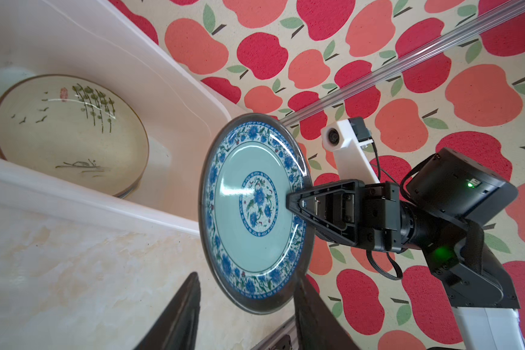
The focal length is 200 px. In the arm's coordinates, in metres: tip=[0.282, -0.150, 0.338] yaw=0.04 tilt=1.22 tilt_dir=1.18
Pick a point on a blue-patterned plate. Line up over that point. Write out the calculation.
Blue-patterned plate: at (258, 240)
Spot straight below the gripper: (60, 296)
Gap right in the image ~ 0.063 m
Gap up in the image ~ 0.033 m
Image right, in the arm's axes = (cos(yaw), sin(yaw)) = (cos(0.04), sin(0.04)) = (0.999, 0.040)
Image up, in the arm's axes = (-sin(yaw), cos(yaw)) = (-0.040, 0.999)
Move = gap right * image right + gap up * image up = 0.063 * (0.999, 0.040) + 0.033 * (-0.040, 0.999) = (0.062, 0.035) m
Target = tip + move = (0.282, -0.150) + (0.062, 0.035) = (0.344, -0.115) m
Distance to move = sqrt(0.062**2 + 0.035**2) = 0.071 m
Lined up before moving (within 0.02 m)? 0.071 >= 0.02, so no
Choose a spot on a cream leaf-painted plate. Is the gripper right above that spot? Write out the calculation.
Cream leaf-painted plate: at (66, 129)
Spot straight below the gripper: (60, 296)
Gap right in the image ~ -0.078 m (measured in the arm's xy plane; from this camera angle, the point appears right of the landing spot)
Gap up in the image ~ 0.192 m
Image right, in the arm's axes = (cos(yaw), sin(yaw)) = (cos(0.04), sin(0.04)) = (0.999, 0.040)
Image up, in the arm's axes = (-sin(yaw), cos(yaw)) = (-0.040, 0.999)
Move = gap right * image right + gap up * image up = -0.078 * (0.999, 0.040) + 0.192 * (-0.040, 0.999) = (-0.086, 0.189) m
Target = tip + move = (0.282, -0.150) + (-0.086, 0.189) = (0.196, 0.039) m
Distance to move = sqrt((-0.086)**2 + 0.189**2) = 0.208 m
Lined up (within 0.02 m)? 0.208 >= 0.02, so no
